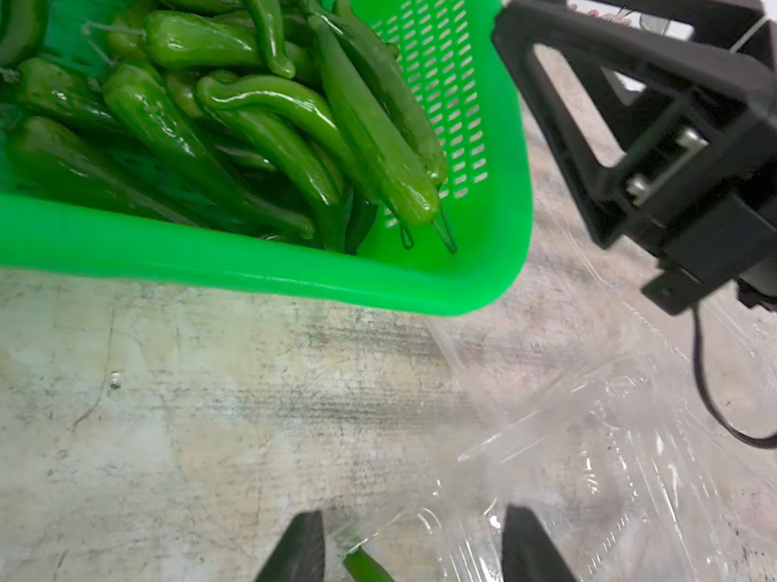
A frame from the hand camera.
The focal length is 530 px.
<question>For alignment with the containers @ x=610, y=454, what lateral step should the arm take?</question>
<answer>right by 14.4 cm</answer>
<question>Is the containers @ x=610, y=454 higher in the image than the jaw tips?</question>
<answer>yes</answer>
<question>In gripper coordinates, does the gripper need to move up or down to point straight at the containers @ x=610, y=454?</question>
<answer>down</answer>
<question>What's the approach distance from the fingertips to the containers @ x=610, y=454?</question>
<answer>about 22.2 cm</answer>
